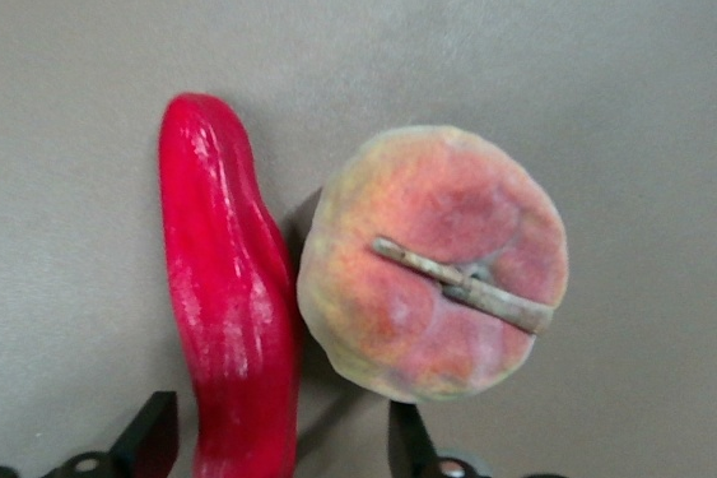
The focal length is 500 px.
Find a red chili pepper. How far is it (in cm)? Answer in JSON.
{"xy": [231, 277], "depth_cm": 14.2}
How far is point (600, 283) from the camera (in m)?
0.20
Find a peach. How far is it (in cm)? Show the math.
Position in the image: (438, 190)
Edge pixels: (358, 383), (498, 150)
Apparent span = sqrt((498 - 358)^2 + (383 - 150)^2) = 272 px
True span ≈ 6.9 cm
Depth = focal length * true span / apparent span = 500 * 6.9 / 272 = 12.7 cm
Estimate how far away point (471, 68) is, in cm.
18.2
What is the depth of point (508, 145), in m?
0.19
